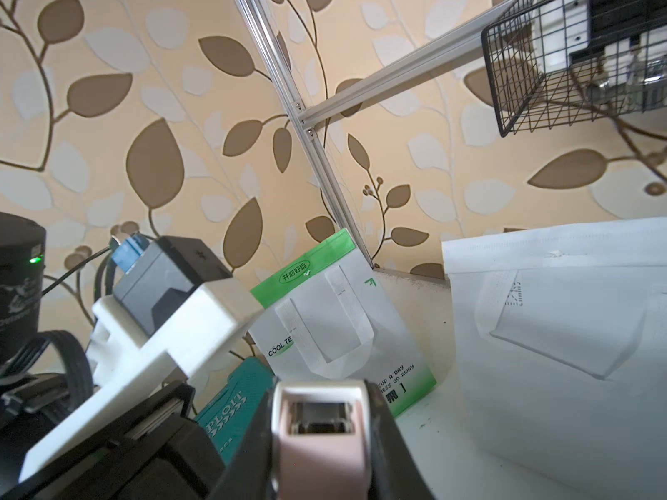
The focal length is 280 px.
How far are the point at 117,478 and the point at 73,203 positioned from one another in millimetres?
500

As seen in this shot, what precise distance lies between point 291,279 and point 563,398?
330mm

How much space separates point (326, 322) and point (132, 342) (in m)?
0.323

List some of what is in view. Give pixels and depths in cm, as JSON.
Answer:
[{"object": "pink-and-white stapler", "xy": [317, 446], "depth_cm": 6.6}]

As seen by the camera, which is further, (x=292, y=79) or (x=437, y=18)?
(x=292, y=79)

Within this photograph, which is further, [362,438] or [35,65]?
[35,65]

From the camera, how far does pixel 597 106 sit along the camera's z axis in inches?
8.89

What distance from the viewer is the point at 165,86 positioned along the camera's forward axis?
504 mm

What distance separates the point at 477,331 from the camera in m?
0.341

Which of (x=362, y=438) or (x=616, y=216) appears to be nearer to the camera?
(x=362, y=438)

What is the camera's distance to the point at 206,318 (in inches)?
4.21

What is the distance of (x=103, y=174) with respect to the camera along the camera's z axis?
17.98 inches

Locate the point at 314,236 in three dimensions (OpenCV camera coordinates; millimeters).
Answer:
(-51, -34, 754)

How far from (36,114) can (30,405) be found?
485 millimetres

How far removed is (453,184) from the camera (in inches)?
20.20

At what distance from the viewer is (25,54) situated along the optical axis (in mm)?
386

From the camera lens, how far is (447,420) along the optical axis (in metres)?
0.419

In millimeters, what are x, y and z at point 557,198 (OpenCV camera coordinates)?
(321, -70, 424)
